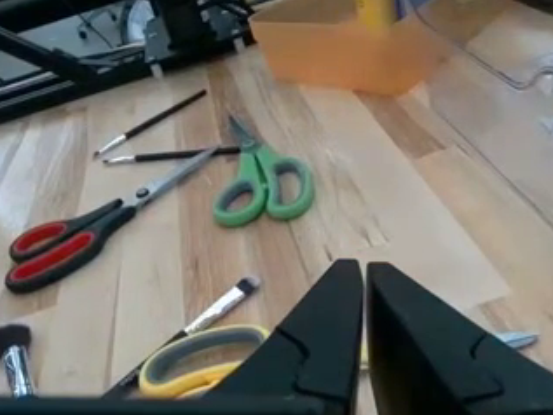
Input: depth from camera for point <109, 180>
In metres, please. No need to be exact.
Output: It's roughly 0.52 m from the lens.
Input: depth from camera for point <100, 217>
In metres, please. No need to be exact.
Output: It's roughly 0.45 m from the lens.
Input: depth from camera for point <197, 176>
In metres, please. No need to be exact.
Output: It's roughly 0.48 m from the lens.
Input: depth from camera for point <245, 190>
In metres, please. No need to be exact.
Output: It's roughly 0.44 m from the lens.
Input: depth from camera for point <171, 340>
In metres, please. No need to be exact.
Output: It's roughly 0.33 m from the lens.
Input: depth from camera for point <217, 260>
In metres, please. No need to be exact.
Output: It's roughly 0.38 m from the lens.
